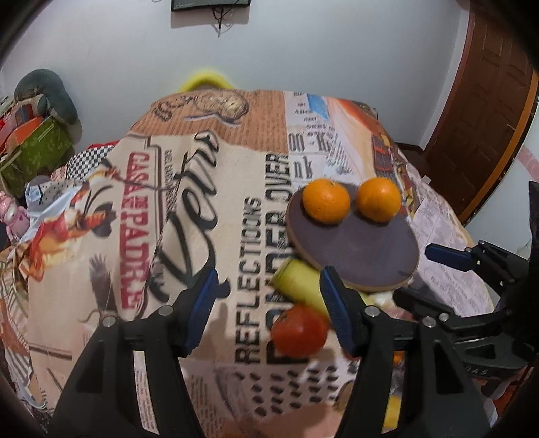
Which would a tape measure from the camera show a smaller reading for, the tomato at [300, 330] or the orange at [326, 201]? the tomato
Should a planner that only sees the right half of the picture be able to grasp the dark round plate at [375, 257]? yes
